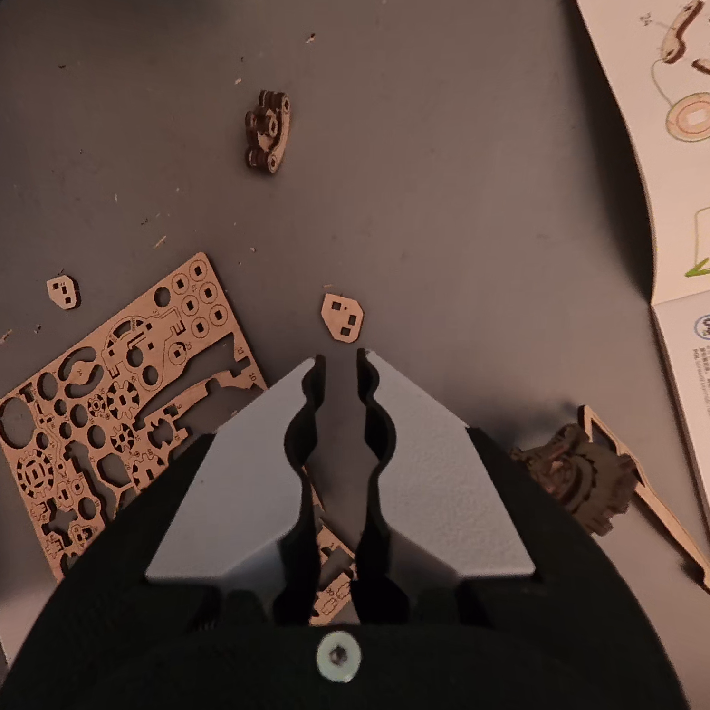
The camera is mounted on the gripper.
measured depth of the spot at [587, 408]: 13.9 centimeters.
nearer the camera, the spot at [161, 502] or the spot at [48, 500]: The spot at [161, 502].
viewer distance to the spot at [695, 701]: 13.4 centimeters.
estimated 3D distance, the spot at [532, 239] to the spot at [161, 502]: 15.3 centimeters.
